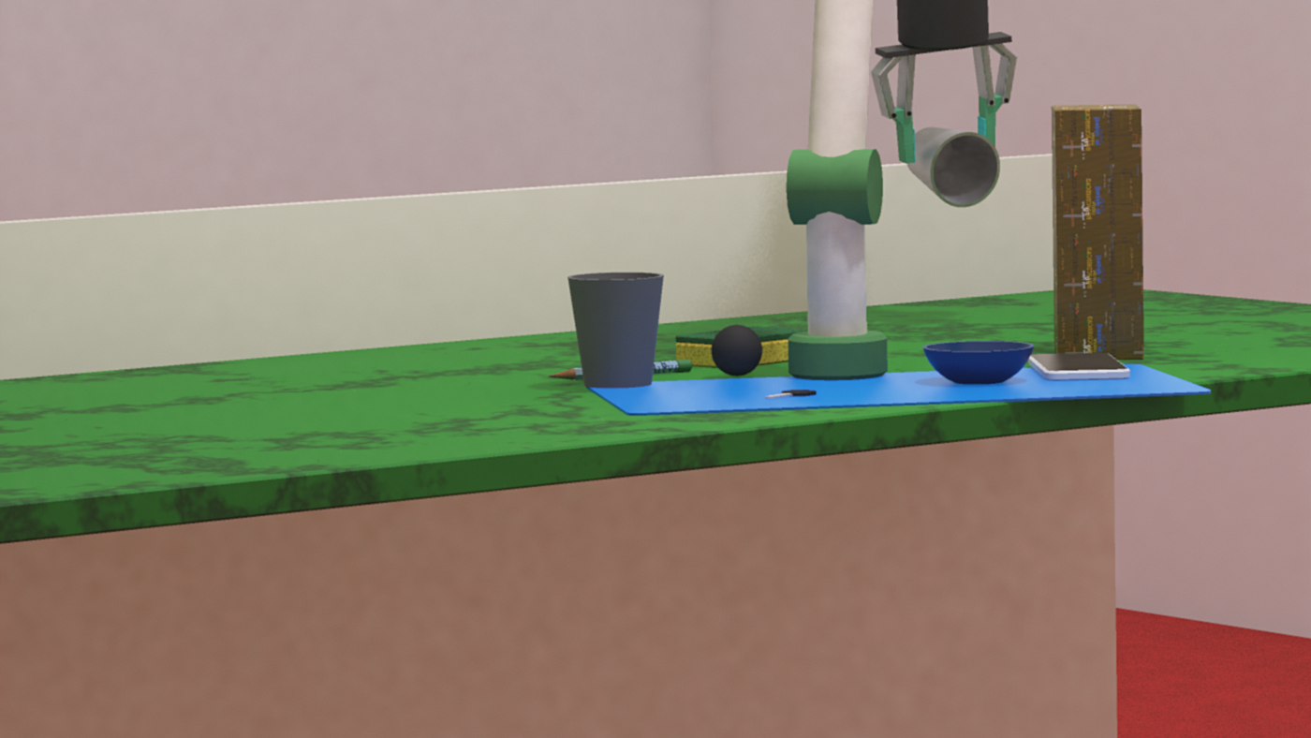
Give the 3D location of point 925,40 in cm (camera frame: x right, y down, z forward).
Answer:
(24.4, -29.6, 443.3)

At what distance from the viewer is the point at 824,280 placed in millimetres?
4041

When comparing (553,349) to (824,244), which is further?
(553,349)

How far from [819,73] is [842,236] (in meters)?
0.14

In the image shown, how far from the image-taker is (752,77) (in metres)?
7.86

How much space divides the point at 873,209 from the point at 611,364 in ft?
0.83

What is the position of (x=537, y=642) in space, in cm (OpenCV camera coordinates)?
(-10.9, 25.3, 454.1)

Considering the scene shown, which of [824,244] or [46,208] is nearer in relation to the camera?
[824,244]

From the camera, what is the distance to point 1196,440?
23.299 feet

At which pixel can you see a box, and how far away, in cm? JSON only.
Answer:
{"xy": [1097, 229], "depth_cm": 416.5}

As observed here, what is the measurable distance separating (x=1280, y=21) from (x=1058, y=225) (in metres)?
2.81

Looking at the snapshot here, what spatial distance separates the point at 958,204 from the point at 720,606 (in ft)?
1.55

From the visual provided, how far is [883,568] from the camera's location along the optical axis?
4.77 metres

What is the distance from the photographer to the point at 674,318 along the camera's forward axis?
181.33 inches

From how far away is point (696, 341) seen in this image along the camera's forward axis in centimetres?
418.5

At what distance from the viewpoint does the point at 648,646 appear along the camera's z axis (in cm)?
461.5

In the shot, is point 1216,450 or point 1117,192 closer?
point 1117,192

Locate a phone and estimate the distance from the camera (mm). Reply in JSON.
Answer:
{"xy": [1079, 366], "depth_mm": 4024}

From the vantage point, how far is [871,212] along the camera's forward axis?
403.2 cm
